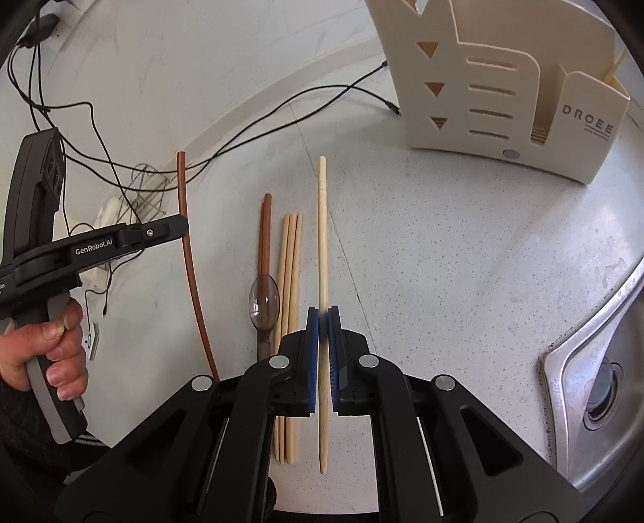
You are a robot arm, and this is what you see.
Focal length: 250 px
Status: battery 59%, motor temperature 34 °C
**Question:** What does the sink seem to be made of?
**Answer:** It seems to be made of stainless steel.

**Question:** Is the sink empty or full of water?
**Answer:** The visible part of the sink looks empty.

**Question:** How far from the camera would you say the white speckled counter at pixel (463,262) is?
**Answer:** 16.9 centimeters

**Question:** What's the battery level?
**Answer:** 59%

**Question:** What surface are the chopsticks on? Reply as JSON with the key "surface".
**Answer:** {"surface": "white speckled countertop"}

